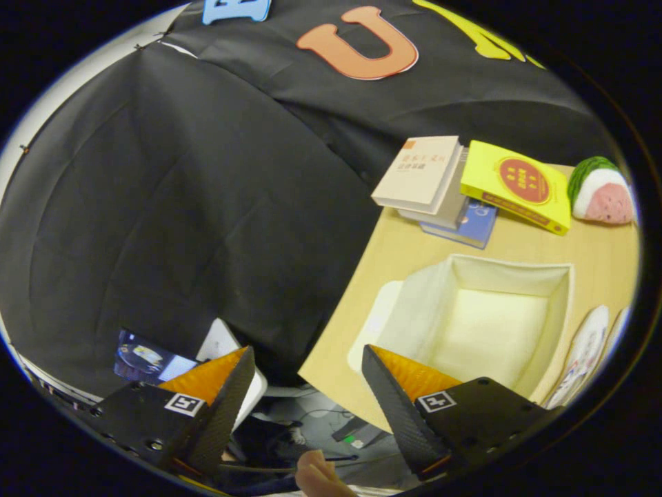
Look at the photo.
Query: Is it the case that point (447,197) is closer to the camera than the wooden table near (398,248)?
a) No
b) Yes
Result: b
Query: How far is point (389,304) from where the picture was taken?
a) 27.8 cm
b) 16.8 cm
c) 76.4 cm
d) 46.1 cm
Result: d
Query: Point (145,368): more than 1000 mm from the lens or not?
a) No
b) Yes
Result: a
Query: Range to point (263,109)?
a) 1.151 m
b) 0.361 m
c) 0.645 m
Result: c
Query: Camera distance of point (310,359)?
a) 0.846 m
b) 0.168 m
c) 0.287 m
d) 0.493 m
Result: d
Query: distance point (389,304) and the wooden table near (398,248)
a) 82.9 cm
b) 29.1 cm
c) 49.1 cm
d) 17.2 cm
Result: d
